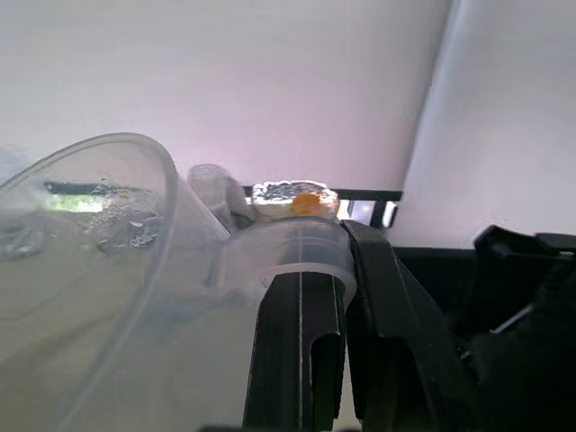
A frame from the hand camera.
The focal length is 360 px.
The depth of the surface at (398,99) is 84 cm.
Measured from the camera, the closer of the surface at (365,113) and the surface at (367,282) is the surface at (367,282).
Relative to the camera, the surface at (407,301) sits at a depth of 7 cm.
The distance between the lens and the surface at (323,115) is 82 cm.
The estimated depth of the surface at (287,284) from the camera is 7 cm.
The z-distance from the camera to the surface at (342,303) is 7 cm.
